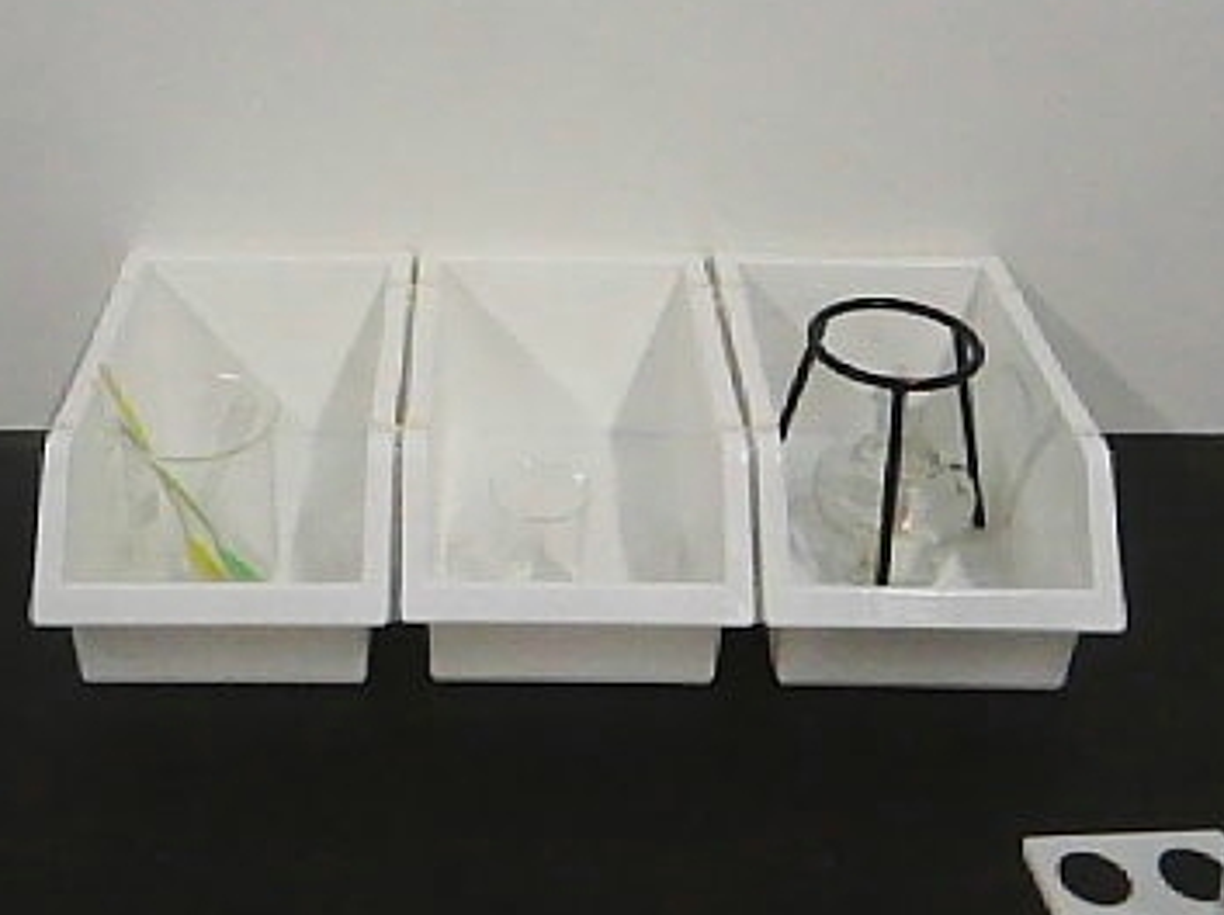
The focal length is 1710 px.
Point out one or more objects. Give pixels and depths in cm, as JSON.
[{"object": "yellow green plastic dropper", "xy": [209, 545], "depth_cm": 84.0}, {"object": "small clear glass beaker", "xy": [535, 504], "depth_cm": 88.5}, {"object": "black wire tripod stand", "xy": [892, 344], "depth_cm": 92.0}, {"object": "clear glass flask", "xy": [844, 445], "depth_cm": 94.7}]
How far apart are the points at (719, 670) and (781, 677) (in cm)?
3.1
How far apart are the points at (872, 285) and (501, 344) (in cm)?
20.2
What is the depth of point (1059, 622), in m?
0.74
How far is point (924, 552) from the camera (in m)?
0.86
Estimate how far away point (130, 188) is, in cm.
90.5
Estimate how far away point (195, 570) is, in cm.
84.1
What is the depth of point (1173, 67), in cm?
88.1
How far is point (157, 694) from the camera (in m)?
0.77
